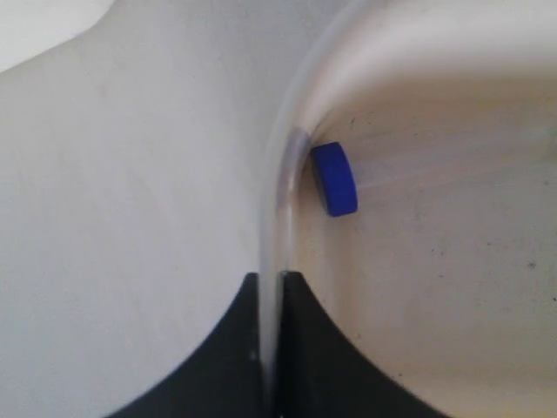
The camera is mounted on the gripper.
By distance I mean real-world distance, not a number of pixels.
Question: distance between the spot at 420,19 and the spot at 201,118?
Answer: I get 11.7 cm.

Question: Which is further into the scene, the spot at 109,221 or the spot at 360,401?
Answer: That would be the spot at 109,221.

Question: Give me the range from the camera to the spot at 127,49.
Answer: 22.3 cm, roughly.

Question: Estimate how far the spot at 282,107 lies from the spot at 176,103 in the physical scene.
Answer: Close to 5.5 cm.

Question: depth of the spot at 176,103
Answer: Approximately 22.2 cm.

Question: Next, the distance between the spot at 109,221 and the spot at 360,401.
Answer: It comes to 19.3 cm.

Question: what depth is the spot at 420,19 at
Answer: It's roughly 20.4 cm from the lens.

